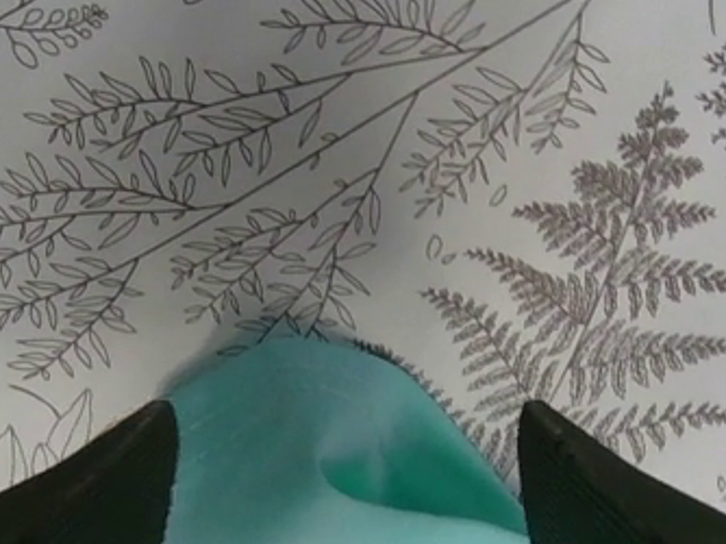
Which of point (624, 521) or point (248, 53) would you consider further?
point (248, 53)

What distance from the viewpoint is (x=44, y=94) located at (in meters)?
0.15

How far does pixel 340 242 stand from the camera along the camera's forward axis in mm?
172

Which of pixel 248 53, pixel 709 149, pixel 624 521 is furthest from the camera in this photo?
pixel 709 149

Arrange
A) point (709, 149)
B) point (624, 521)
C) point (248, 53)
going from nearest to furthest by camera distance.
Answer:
point (624, 521) → point (248, 53) → point (709, 149)

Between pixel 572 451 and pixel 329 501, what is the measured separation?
2.49 inches

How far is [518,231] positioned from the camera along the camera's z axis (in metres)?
0.18

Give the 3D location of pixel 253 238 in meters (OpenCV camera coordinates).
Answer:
(-0.022, -0.007, 0.168)

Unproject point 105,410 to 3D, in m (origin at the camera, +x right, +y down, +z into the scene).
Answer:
(-0.053, 0.028, 0.174)

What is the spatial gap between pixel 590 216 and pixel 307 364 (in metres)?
0.07

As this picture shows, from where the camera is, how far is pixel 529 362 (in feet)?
0.64

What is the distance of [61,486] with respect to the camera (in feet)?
0.32

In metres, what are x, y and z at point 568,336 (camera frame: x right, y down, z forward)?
(0.047, 0.015, 0.194)

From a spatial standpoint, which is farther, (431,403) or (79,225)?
(431,403)

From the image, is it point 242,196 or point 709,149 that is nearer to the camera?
point 242,196

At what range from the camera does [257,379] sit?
0.559ft

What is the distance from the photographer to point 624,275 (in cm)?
19.2

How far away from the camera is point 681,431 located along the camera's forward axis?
0.21 m

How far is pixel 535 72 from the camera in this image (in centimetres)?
16.9

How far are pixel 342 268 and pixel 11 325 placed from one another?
0.07m

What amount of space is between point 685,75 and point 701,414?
0.09m

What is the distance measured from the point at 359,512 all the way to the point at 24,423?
7.0cm
